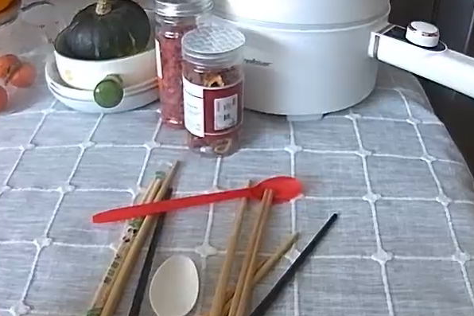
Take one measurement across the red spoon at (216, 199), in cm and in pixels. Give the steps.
True span ≈ 18.9 cm
Edge pixels: (92, 220), (302, 185)
Span in pixels = √((302 − 92)² + (220 − 185)²) = 213 px
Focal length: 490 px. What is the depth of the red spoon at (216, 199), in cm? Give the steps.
Depth = focal length × true span ÷ span in pixels = 490 × 18.9 ÷ 213 = 43.5 cm
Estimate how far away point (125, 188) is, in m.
0.444
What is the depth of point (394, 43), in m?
0.463
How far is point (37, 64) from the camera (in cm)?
55.0
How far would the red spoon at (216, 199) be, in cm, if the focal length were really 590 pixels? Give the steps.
Depth = focal length × true span ÷ span in pixels = 590 × 18.9 ÷ 213 = 52.4 cm
